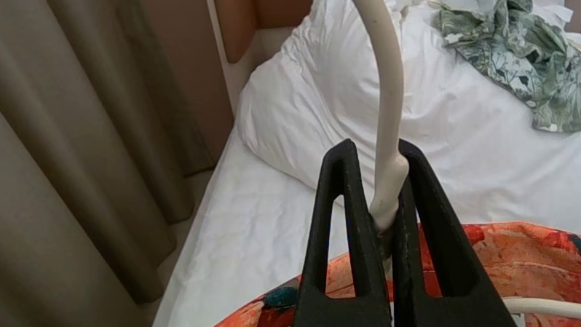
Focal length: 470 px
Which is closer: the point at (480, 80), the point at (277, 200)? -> The point at (480, 80).
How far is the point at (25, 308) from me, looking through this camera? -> 1.159 meters.
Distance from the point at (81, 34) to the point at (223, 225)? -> 0.919 meters.
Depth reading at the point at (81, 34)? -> 1.614 meters.
